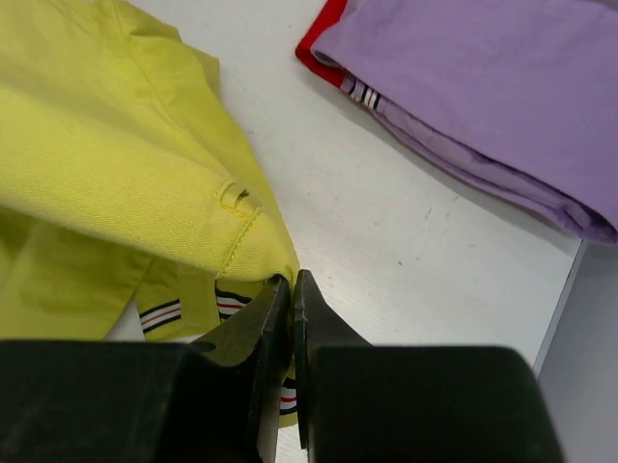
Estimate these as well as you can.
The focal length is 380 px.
Q1. Which one is closer to the lens, the spot at x=199, y=319 or the spot at x=97, y=160, in this image? Use a full sentence.
A1. Of the two, the spot at x=199, y=319 and the spot at x=97, y=160, the one nearest the camera is the spot at x=97, y=160.

Q2. Which one is closer to the lens, the cloth at pixel x=126, y=174 or the spot at x=89, y=260, in this image? Use a full sentence.
A2. Of the two, the cloth at pixel x=126, y=174 and the spot at x=89, y=260, the one nearest the camera is the cloth at pixel x=126, y=174.

Q3. Which one is closer to the lens, the spot at x=486, y=278 or the spot at x=288, y=441, in this image? Use a full sentence.
A3. Of the two, the spot at x=486, y=278 and the spot at x=288, y=441, the one nearest the camera is the spot at x=288, y=441.

Q4. Any idea how far the cloth at pixel x=126, y=174 is from the spot at x=318, y=102? Answer in cm. Use a full sentence.
A4. Going straight from the cloth at pixel x=126, y=174 to the spot at x=318, y=102 covers 33.6cm.

Q5. The spot at x=318, y=102 — depth? Answer in cm. Tell me briefly.
A5. Measured from the camera, the spot at x=318, y=102 is 44.3cm away.

